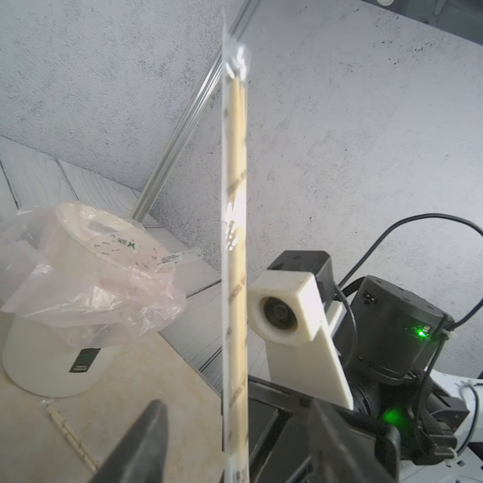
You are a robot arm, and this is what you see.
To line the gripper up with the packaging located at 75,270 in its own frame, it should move 194 millimetres left and 79 millimetres down.
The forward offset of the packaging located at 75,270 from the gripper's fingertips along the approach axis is 229 millimetres.
